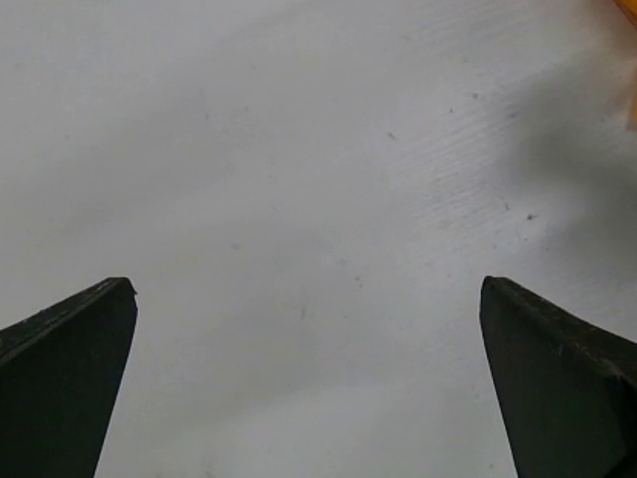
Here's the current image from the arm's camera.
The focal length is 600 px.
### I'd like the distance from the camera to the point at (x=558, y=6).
Approx. 28 cm.

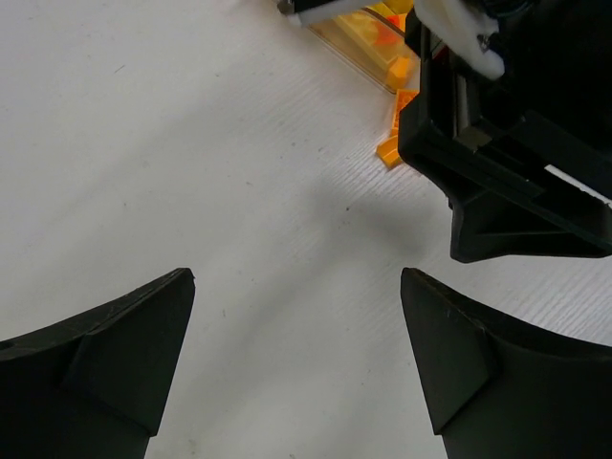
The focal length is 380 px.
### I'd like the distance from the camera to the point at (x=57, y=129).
Approx. 29 cm.

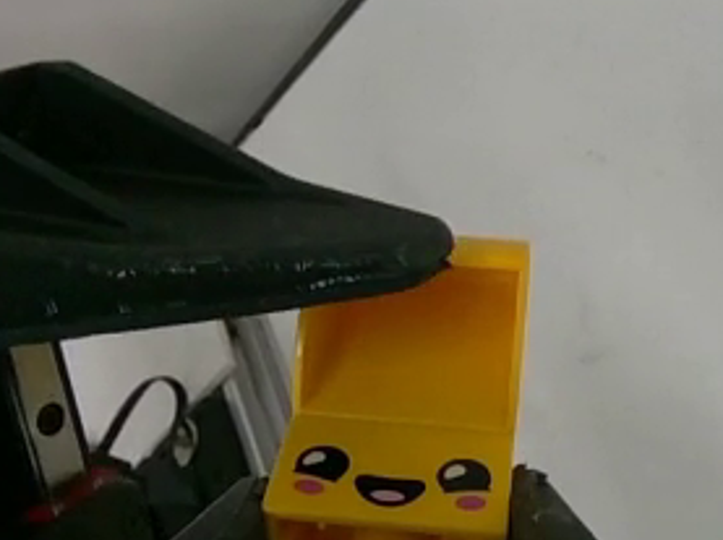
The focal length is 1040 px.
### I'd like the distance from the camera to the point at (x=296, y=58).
Approx. 76 cm.

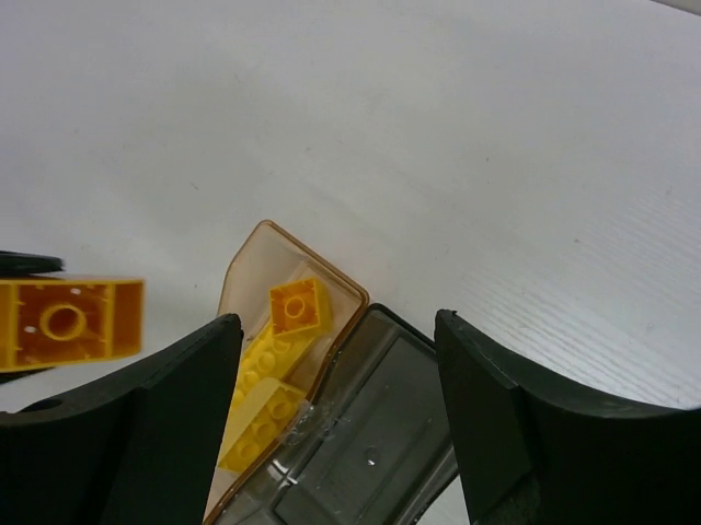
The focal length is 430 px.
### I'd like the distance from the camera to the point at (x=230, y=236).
Approx. 33 cm.

